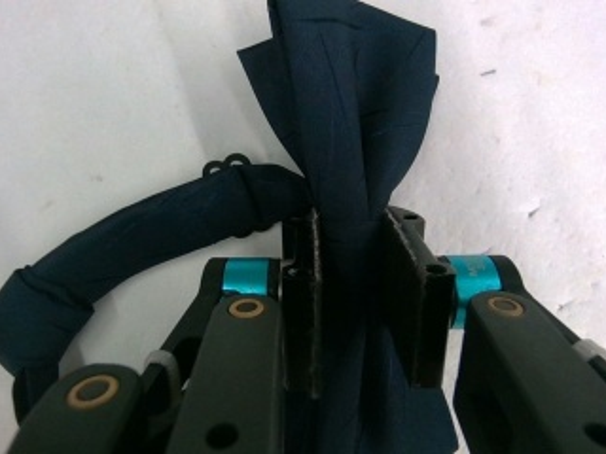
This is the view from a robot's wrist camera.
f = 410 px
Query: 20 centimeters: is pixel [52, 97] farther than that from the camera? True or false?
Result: false
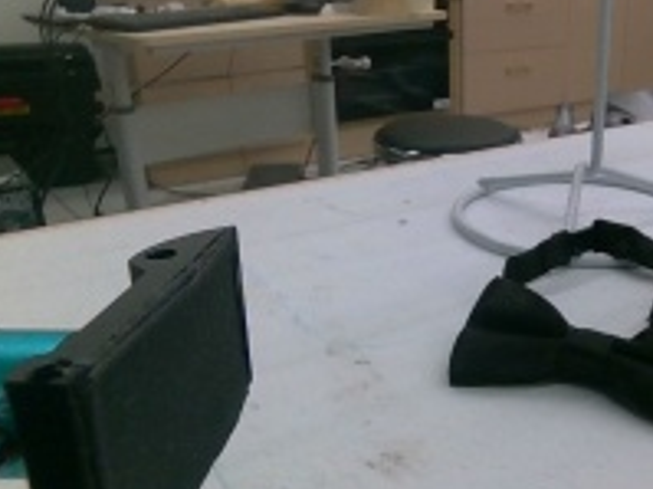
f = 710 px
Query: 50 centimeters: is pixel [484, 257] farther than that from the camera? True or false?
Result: false
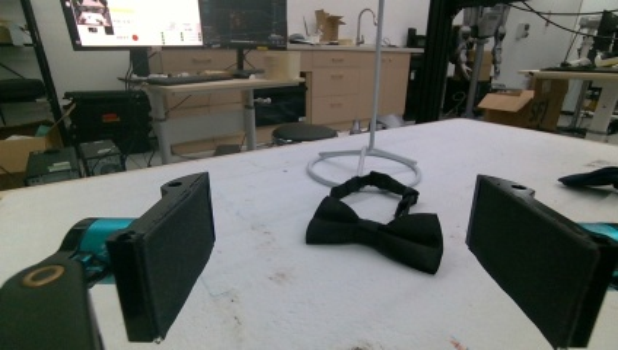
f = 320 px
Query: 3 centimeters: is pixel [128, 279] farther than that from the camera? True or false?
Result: true
